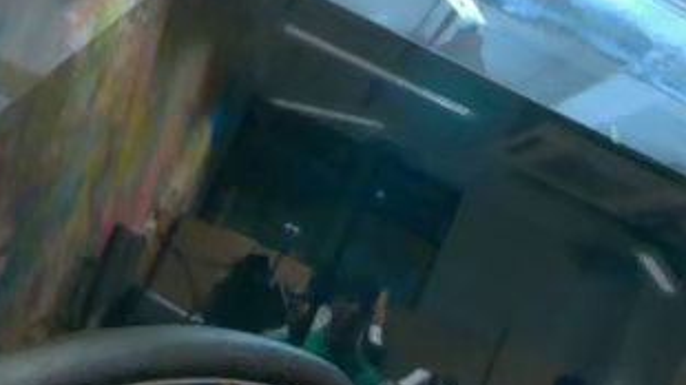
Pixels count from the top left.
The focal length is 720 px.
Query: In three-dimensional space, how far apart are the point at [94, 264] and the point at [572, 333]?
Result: Approx. 403 millimeters
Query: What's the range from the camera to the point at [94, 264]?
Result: Approx. 579 millimeters
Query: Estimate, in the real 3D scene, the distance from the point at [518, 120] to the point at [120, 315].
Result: Approx. 370 millimeters
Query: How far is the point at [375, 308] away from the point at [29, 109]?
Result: Approx. 320 millimeters
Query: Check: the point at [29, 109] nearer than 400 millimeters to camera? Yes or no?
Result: No
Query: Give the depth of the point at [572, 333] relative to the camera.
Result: Approx. 609 millimeters
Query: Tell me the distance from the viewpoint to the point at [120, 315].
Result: Approx. 578 millimeters
